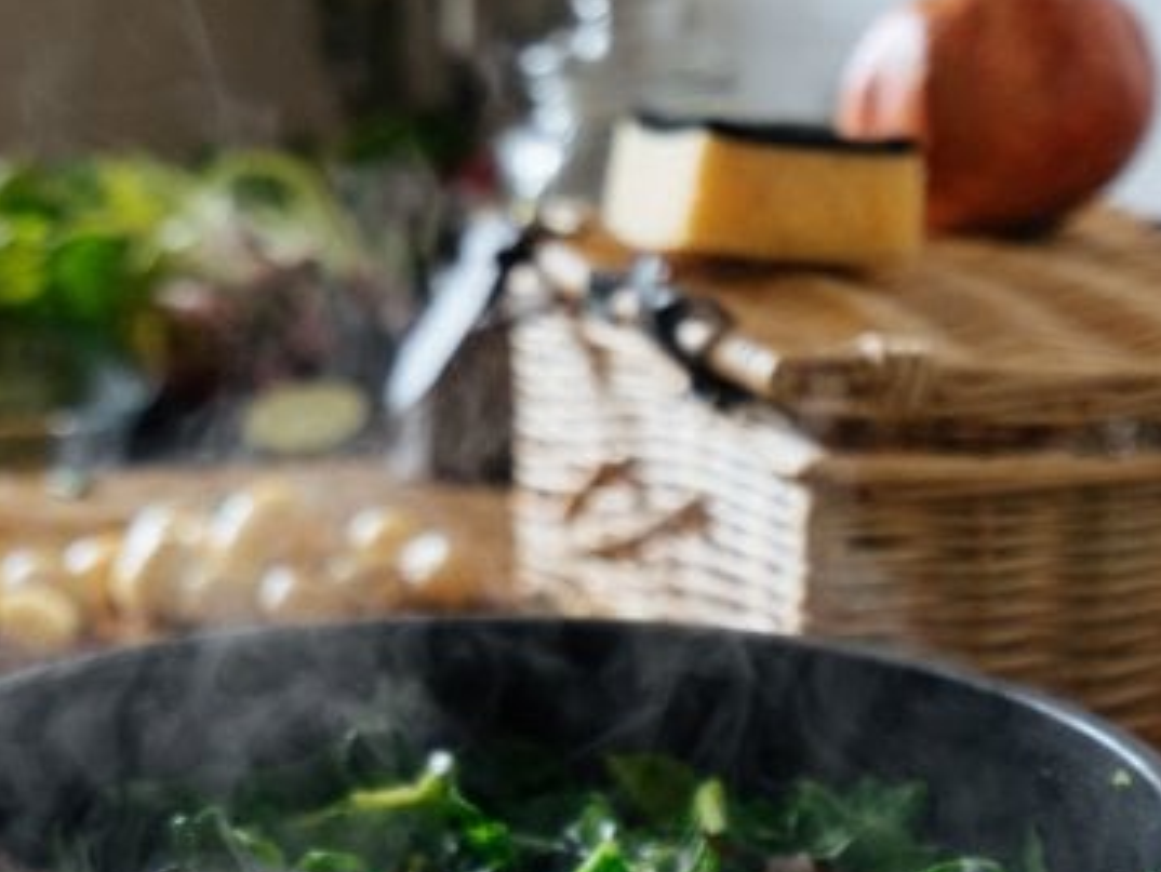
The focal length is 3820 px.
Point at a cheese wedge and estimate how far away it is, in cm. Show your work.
Position in the image: (763, 192)
Endpoints: (608, 179), (922, 205)
Apparent size = √((922 − 608)² + (205 − 179)²) = 315 px
Real size ≈ 10.5 cm
Distance from the camera = focal length × real size ÷ apparent size = 3820 × 10.5 ÷ 315 = 127.3 cm
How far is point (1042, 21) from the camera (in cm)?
135.4
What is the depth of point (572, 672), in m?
1.02
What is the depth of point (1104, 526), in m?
1.13
